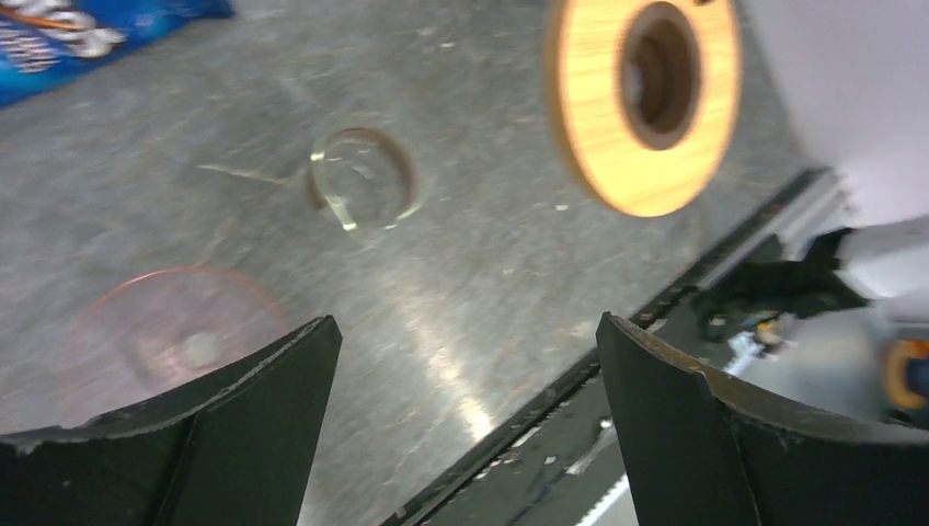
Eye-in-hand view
Compared with the fingertips, the blue chips bag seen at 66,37 sits off to the side by 0.27 m to the left.
The distance separating the disc seen at 640,54 from the fingertips is 0.14 m.
